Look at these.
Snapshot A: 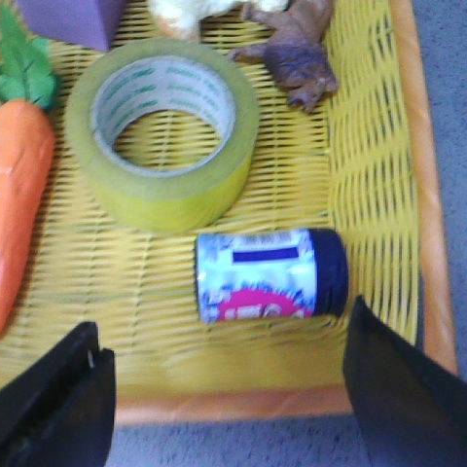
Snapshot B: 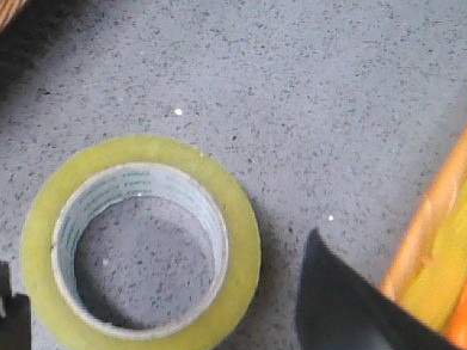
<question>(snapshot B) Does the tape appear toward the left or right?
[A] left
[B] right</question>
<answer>A</answer>
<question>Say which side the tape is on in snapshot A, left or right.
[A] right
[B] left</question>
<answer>B</answer>
